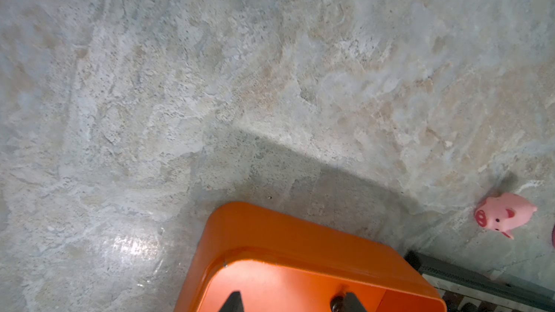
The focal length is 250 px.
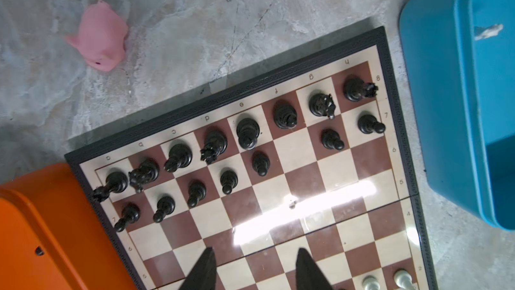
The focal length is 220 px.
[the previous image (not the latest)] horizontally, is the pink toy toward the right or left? right
